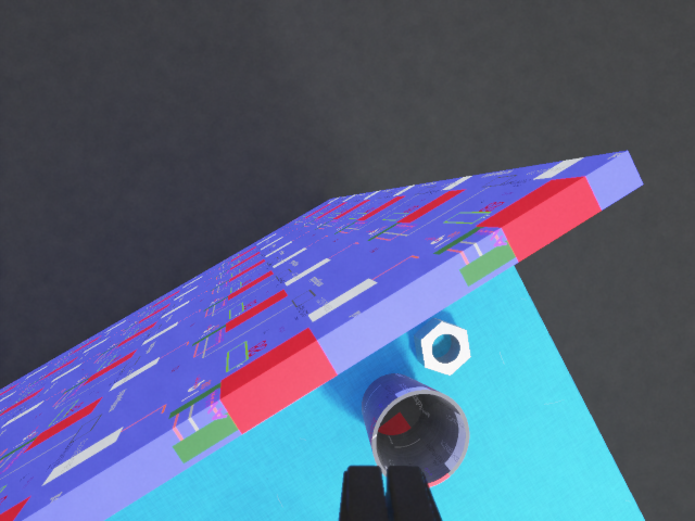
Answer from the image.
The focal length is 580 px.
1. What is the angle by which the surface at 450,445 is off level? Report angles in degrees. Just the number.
83
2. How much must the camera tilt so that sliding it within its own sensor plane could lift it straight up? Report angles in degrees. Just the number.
78
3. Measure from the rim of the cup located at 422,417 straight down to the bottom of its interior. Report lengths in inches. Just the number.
3
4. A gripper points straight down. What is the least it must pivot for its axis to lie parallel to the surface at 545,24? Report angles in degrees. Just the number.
90
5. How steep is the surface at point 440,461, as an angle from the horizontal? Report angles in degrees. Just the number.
83
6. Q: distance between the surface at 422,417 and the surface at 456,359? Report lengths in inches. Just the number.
2
